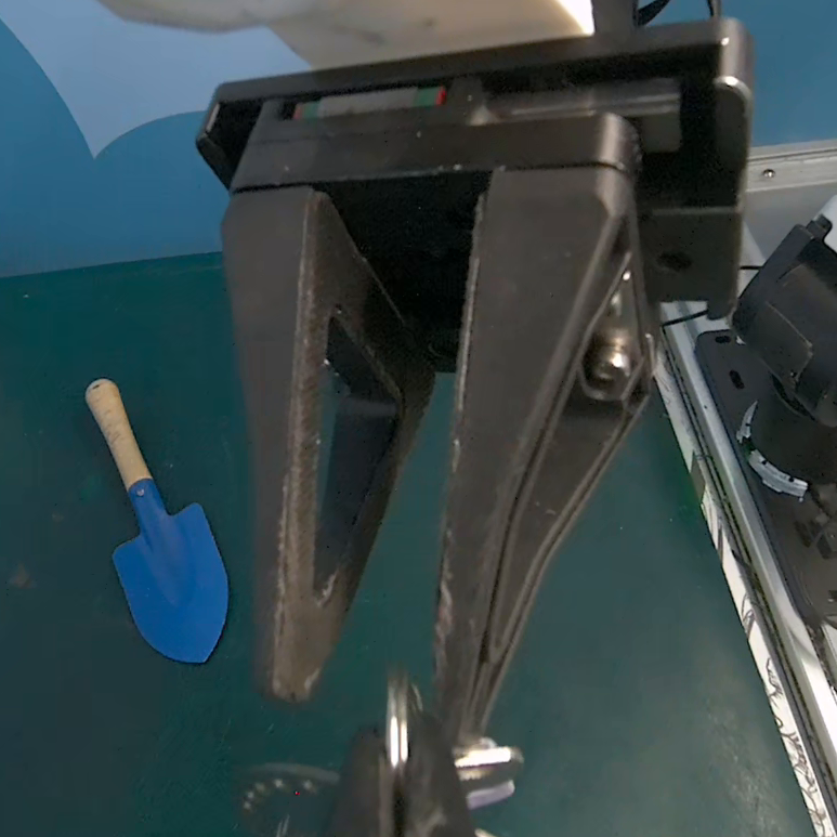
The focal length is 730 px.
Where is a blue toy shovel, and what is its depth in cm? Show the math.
Position in the image: (169, 575)
Opposite edges: (106, 379), (202, 662)
Span in pixels = sqrt((202 - 106)**2 + (662 - 379)**2) = 299 px
Actual span ~ 19.7 cm
Distance = focal length * actual span / span in pixels = 730 * 19.7 / 299 = 48.1 cm
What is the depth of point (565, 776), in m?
0.360
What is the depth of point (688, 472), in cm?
46.4
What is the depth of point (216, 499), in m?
0.482
